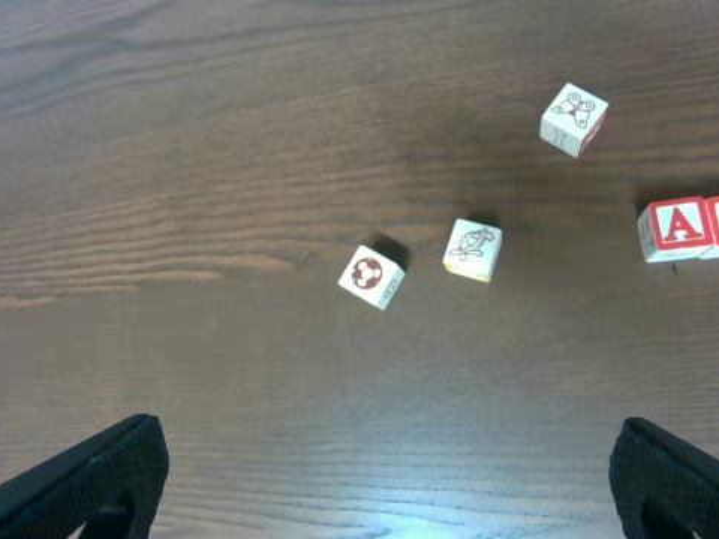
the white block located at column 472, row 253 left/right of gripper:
Right
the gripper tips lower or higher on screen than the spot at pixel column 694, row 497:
Higher
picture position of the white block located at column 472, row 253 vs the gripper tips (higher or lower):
Higher
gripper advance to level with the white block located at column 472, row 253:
20.7 cm
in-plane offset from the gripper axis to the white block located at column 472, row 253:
Right 5.5 cm, down 5.3 cm
